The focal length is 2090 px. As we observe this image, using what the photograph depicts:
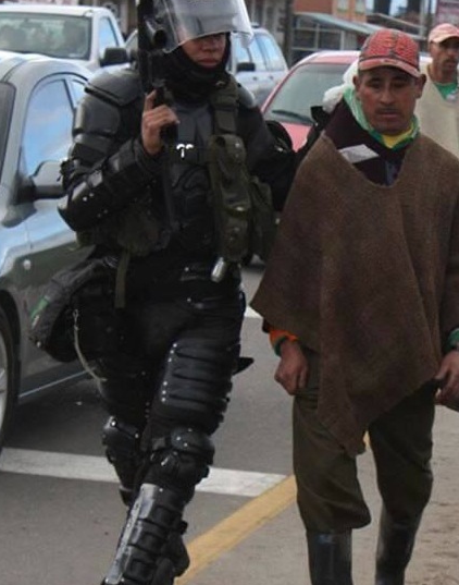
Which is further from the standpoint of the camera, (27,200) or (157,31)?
(27,200)

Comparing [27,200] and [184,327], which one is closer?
[184,327]

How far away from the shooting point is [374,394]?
5731 millimetres

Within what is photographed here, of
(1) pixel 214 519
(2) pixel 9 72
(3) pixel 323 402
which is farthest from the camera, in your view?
(2) pixel 9 72

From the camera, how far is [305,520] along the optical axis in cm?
575

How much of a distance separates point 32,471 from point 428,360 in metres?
3.21

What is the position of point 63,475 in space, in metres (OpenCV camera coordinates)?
(-0.67, 0.74, 8.51)

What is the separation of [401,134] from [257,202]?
1.51 ft

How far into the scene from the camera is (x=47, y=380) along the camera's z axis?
9260mm

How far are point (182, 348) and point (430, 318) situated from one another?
72 cm

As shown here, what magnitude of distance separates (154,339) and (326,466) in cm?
67

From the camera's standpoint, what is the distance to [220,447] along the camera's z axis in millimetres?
9370

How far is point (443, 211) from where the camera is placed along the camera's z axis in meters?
5.80

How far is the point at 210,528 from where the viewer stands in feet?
25.0

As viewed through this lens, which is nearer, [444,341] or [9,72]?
[444,341]

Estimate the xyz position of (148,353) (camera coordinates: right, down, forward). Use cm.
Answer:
(-24, 18, 609)

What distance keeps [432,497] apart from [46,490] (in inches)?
59.9

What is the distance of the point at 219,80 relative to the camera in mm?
6002

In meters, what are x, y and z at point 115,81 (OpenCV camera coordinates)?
(-0.33, -0.61, 6.01)

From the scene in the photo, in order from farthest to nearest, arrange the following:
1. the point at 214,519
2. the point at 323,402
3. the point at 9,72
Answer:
the point at 9,72 > the point at 214,519 > the point at 323,402

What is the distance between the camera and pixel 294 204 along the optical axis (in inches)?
226

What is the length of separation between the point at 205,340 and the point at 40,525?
6.13 ft

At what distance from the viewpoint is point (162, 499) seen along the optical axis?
19.2ft
